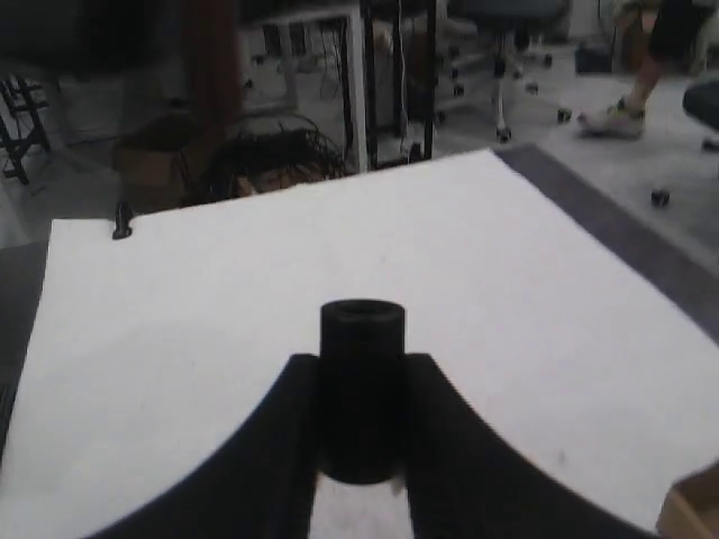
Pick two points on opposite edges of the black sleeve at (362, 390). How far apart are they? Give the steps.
Actual span ≈ 3.6 cm
Opposite edges: (362, 299), (362, 484)
Span in the image = 484 - 299 = 185 px
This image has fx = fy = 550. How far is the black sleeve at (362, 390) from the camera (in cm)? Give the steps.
Distance = focal length * actual span / span in the image = 550 * 3.6 / 185 = 10.7 cm
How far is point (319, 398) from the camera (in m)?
0.110
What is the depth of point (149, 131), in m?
2.181
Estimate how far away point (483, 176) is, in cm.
76.3
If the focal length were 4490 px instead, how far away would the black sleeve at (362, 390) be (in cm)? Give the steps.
Distance = focal length * actual span / span in the image = 4490 * 3.6 / 185 = 87.4 cm
